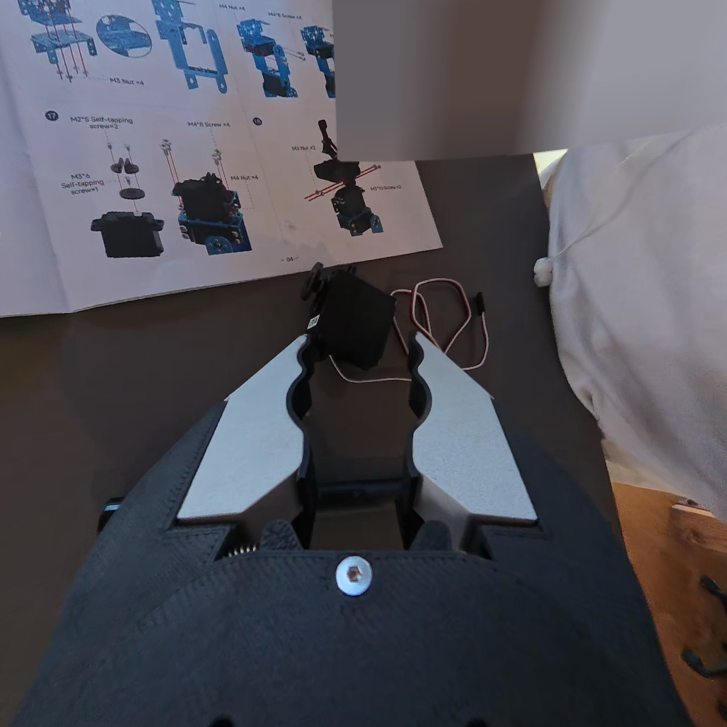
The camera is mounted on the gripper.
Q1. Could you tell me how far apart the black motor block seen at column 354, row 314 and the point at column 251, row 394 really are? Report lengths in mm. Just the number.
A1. 77

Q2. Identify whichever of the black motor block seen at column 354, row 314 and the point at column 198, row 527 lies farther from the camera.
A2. black motor block seen at column 354, row 314

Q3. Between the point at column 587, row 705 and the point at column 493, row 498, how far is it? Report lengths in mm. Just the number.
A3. 31

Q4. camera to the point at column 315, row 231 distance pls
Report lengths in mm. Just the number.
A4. 183

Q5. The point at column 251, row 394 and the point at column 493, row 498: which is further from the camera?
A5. point at column 251, row 394

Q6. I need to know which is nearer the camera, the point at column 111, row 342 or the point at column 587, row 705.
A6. point at column 587, row 705

